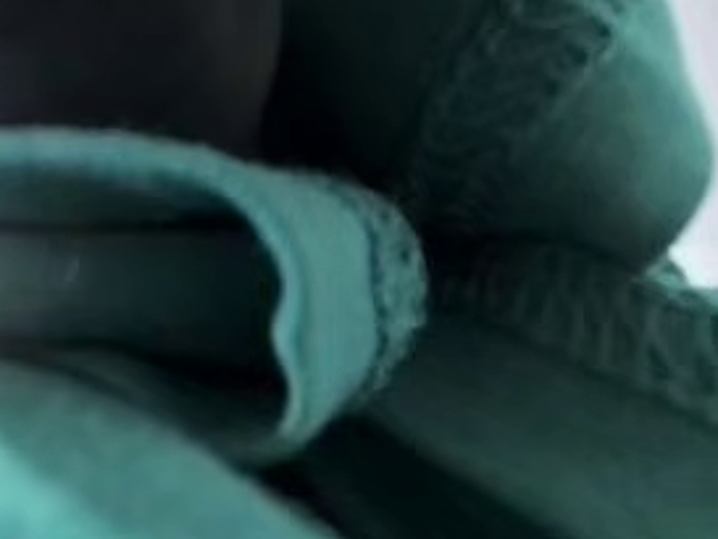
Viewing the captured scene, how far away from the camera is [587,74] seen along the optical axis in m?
0.078

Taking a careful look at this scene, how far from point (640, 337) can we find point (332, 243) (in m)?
0.029

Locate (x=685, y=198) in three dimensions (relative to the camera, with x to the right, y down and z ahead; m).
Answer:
(0.028, -0.006, 0.082)

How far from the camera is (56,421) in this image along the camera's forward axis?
0.069m

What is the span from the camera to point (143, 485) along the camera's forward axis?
68 millimetres

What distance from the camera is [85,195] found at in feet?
0.235

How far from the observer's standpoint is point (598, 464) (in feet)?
0.264

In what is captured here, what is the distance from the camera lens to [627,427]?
8.0cm

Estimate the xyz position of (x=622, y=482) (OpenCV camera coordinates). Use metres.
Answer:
(0.023, 0.020, 0.079)

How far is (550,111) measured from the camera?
8.0 cm

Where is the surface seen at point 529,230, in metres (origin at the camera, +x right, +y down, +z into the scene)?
(0.016, -0.004, 0.086)

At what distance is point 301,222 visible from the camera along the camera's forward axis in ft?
0.230

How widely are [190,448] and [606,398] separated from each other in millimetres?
39

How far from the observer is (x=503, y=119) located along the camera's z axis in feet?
0.272
